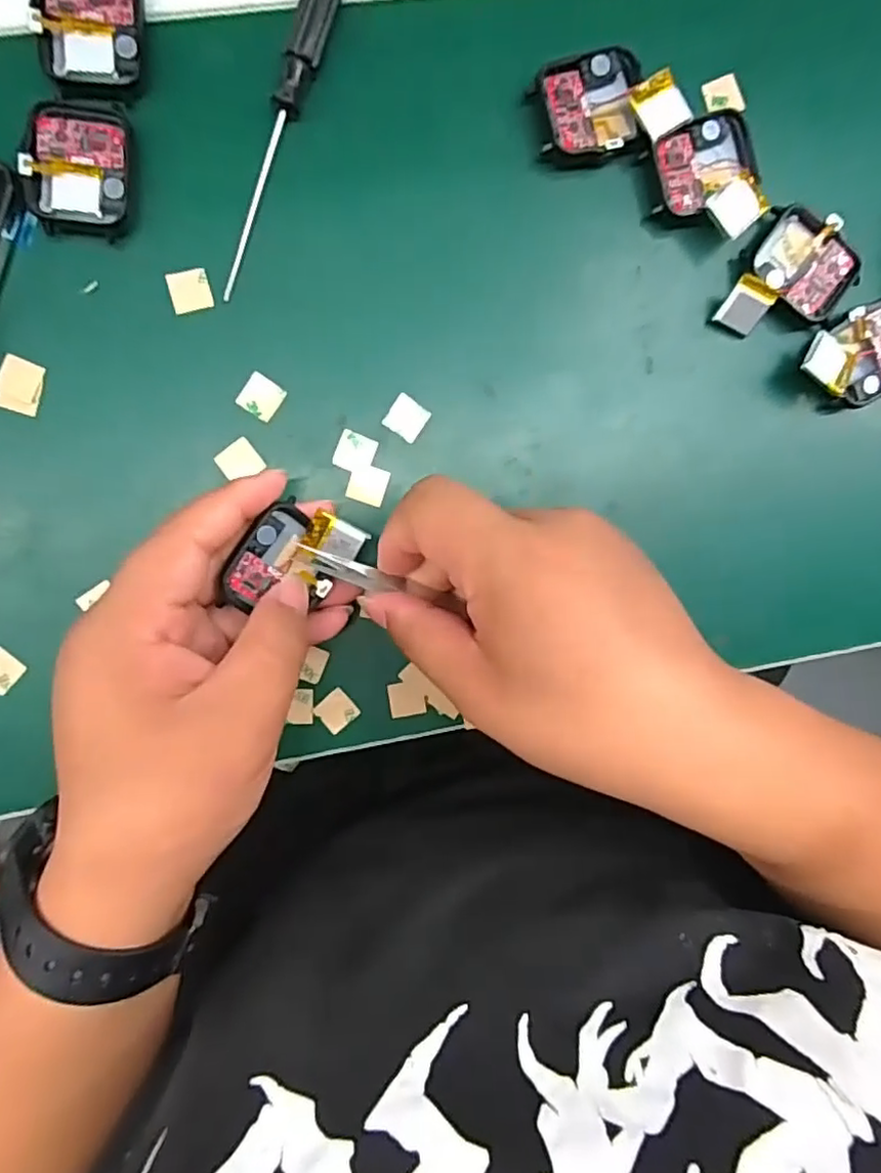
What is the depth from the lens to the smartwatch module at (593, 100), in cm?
26.3
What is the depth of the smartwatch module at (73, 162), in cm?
24.7
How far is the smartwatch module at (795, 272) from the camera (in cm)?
28.1
